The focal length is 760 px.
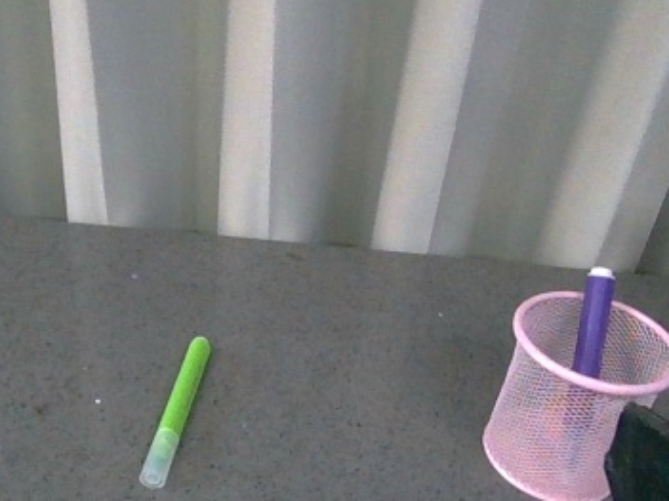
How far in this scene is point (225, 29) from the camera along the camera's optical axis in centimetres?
62.0

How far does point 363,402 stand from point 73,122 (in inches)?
13.53

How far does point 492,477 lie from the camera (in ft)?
1.583

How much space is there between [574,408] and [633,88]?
319 mm

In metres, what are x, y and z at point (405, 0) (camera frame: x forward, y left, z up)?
(0.616, -0.054, 0.196)

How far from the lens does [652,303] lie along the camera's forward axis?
694 millimetres

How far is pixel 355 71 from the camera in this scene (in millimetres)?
653

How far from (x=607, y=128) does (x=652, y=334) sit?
25.1 cm

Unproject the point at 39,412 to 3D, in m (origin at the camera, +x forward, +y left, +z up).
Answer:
(0.473, 0.192, -0.106)

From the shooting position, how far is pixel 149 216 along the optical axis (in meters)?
0.714

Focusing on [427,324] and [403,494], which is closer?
[403,494]

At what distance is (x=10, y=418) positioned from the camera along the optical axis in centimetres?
46.4

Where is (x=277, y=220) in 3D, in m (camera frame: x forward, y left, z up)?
(0.690, 0.053, 0.027)

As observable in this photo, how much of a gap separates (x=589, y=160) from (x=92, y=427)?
472mm

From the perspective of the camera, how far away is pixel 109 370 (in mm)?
519

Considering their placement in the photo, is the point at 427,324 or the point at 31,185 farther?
the point at 31,185

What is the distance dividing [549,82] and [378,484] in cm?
38.7

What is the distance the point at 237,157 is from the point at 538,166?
27.3 centimetres

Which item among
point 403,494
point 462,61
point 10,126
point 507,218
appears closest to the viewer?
point 403,494

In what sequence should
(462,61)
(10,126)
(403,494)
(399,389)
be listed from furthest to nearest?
(10,126) > (462,61) > (399,389) > (403,494)

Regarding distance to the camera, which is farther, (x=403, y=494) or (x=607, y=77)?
(x=607, y=77)

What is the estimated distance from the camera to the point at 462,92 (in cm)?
63.1

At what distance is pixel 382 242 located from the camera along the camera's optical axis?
72.2 cm
